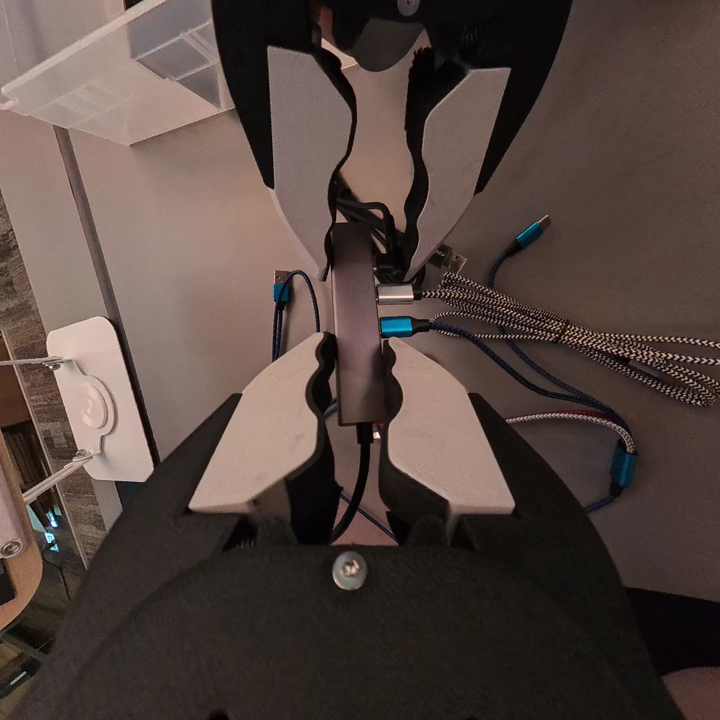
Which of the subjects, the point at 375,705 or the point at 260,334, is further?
the point at 260,334

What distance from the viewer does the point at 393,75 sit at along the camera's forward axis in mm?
214

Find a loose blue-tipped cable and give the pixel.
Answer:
(531, 233)

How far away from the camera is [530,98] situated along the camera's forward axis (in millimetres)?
101

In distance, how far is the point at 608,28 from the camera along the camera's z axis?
0.556 feet

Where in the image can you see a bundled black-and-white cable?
[584,339]

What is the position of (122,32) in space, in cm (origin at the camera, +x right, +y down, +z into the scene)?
(-13.7, -18.9, 17.4)

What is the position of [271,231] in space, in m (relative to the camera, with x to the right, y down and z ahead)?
(-0.080, -0.116, 0.273)

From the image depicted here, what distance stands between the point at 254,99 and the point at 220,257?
0.232m

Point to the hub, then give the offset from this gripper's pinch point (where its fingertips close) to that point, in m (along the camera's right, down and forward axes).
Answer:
(355, 350), offset (-0.001, 0.005, -0.010)

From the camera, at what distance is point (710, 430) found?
0.605ft

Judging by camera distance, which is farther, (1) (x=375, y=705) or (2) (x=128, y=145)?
(2) (x=128, y=145)

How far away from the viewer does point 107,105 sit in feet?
0.799

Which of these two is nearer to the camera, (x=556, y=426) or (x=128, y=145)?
(x=556, y=426)

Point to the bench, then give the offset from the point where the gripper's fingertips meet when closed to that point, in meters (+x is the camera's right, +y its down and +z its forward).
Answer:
[195,241], offset (-0.167, -0.111, 0.163)

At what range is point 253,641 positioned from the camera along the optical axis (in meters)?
0.043

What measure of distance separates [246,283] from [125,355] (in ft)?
0.724

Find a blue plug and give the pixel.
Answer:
(398,326)

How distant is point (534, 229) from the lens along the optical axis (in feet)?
0.633

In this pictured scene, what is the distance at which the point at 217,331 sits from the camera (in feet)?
1.042

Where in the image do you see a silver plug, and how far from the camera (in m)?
(394, 294), 0.147 m

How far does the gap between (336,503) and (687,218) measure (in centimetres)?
33.0

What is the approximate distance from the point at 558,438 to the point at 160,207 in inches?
16.70
